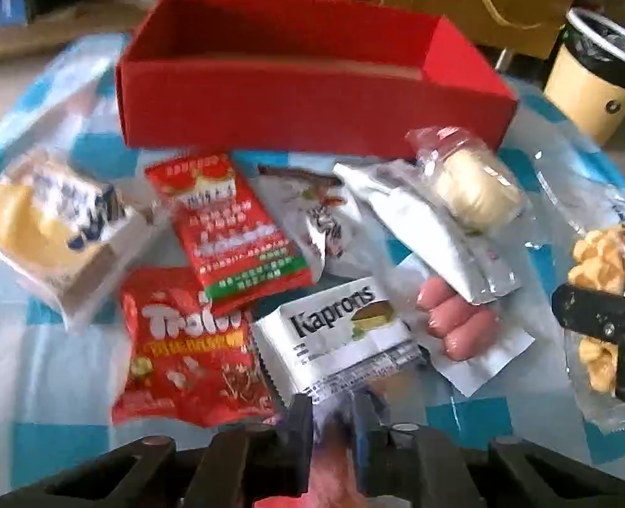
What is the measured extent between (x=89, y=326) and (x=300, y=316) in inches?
4.47

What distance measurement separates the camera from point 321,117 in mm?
311

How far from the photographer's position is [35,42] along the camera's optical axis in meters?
0.761

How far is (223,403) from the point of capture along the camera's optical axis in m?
0.207

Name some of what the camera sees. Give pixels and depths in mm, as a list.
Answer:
- empty red box (310, 86): 292 mm
- sausage pack (455, 320): 254 mm
- cake slice (46, 231): 242 mm
- round pastry (469, 182): 291 mm
- cream bin (600, 68): 807 mm
- red sachet (235, 231): 272 mm

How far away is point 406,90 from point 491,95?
63 millimetres

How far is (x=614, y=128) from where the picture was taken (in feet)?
3.010

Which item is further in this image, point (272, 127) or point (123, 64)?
point (272, 127)

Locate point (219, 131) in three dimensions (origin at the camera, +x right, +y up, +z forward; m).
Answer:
(-0.064, 0.084, 0.313)

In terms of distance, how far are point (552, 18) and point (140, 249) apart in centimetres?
101.6

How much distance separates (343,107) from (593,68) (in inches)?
32.46

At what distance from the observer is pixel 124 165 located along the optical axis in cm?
30.7

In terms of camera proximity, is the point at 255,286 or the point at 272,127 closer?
the point at 255,286

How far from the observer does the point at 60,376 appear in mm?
212

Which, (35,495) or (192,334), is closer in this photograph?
(35,495)

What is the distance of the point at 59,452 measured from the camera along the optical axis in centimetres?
19.0

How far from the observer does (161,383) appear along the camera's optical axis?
0.202 meters

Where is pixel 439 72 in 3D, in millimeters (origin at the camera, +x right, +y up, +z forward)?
(124, 185, 437)
